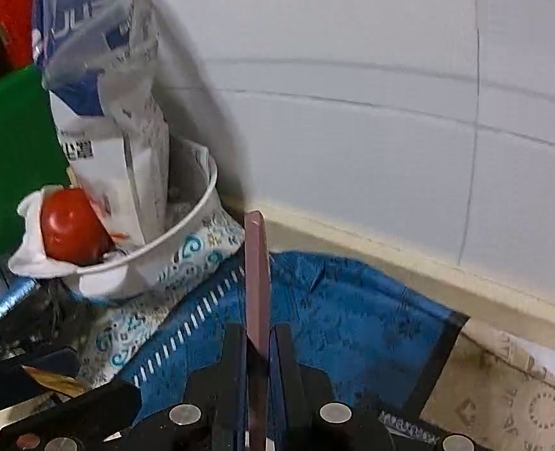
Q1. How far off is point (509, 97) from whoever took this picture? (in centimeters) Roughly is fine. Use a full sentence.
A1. The camera is separated from point (509, 97) by 20 centimeters.

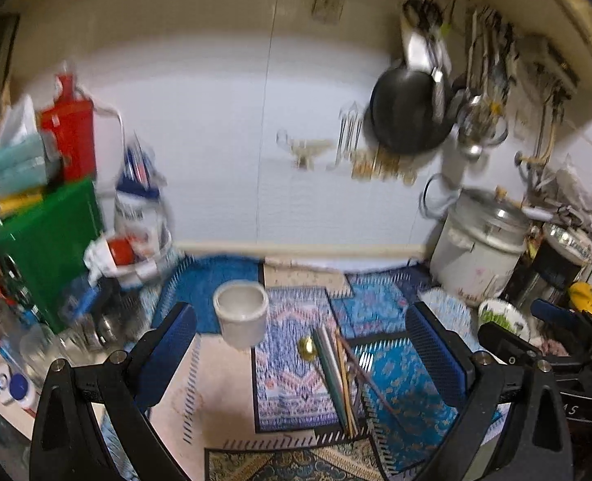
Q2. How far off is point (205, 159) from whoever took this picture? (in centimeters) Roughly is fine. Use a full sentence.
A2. The camera is separated from point (205, 159) by 52 centimeters.

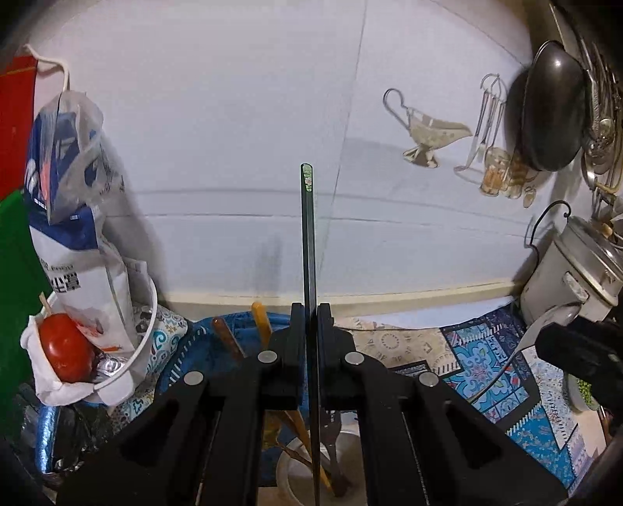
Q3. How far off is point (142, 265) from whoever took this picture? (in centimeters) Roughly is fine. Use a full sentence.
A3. The camera is separated from point (142, 265) by 23 centimeters.

